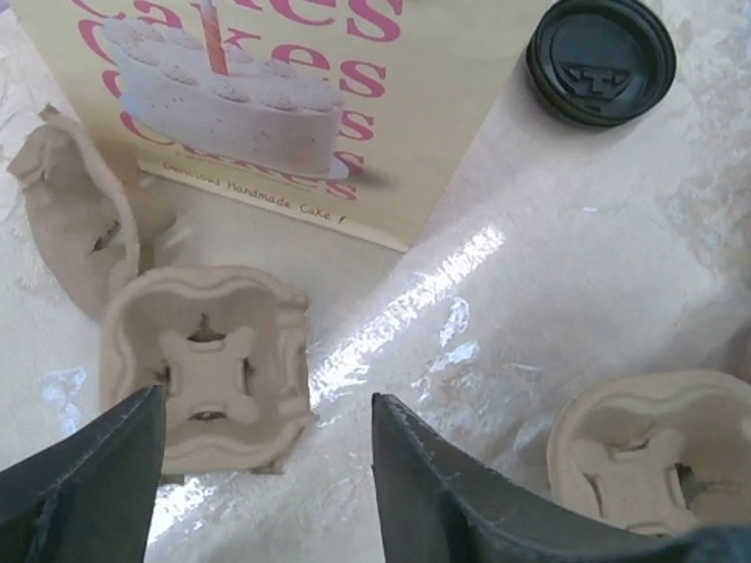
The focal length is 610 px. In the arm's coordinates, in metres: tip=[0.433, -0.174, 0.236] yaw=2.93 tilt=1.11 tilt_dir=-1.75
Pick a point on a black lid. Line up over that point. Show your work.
Black lid: at (601, 53)
Going straight down, the gripper lands at: (293, 434)
Gap right in the picture ≈ 0.200 m
Gap up in the picture ≈ 0.250 m
Picture right, in the arm's axes = (cos(yaw), sin(yaw)) = (cos(2.93), sin(2.93)) = (-0.978, 0.210)
Picture up, in the arm's axes = (-sin(yaw), cos(yaw)) = (-0.210, -0.978)
Move = gap right × picture right + gap up × picture up = 0.200 × (-0.978, 0.210) + 0.250 × (-0.210, -0.978) = (-0.248, -0.202) m
New position = tip + move = (0.433, -0.174) + (-0.248, -0.202) = (0.185, -0.376) m
Distance to move = √((-0.248)² + (-0.202)²) = 0.320 m
Lined up already (within 0.02 m)? 0.320 ≥ 0.02, so no
